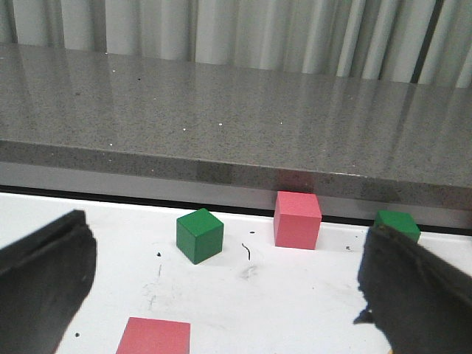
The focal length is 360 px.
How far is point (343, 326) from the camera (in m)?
0.425
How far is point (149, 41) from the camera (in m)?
1.108
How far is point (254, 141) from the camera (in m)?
0.632
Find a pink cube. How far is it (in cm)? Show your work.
Pixel: (297, 217)
Edge pixels: (294, 247), (300, 193)
Size in pixels = sqrt((300 - 294)**2 + (247 - 193)**2) = 54 px
True size ~ 8.0 cm
Depth = focal length * true size / size in pixels = 360 * 8.0 / 54 = 53.3 cm
